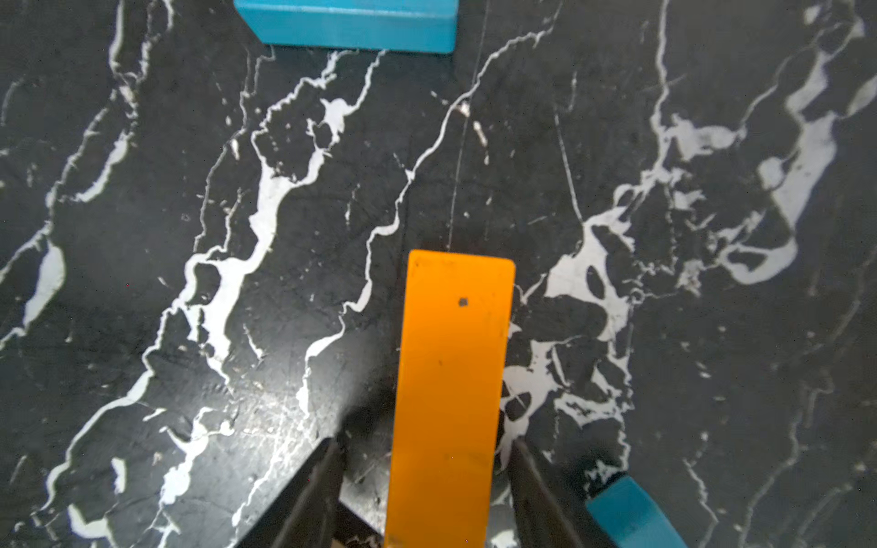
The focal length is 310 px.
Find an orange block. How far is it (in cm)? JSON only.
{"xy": [458, 288], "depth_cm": 8.0}
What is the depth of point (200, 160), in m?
0.096
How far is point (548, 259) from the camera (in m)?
0.094
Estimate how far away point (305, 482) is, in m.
0.073
